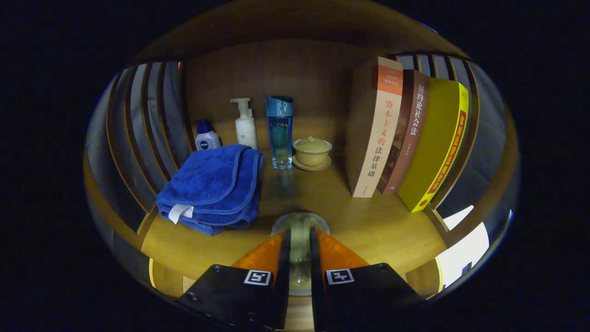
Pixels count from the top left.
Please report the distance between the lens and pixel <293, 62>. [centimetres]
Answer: About 27.6 centimetres
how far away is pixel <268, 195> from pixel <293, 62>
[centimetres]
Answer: About 36.6 centimetres
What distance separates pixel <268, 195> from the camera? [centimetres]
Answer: About 29.8 centimetres
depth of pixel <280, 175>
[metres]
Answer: About 0.364 metres
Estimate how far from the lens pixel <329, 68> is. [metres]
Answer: About 0.288 metres
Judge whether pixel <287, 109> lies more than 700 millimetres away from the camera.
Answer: Nope
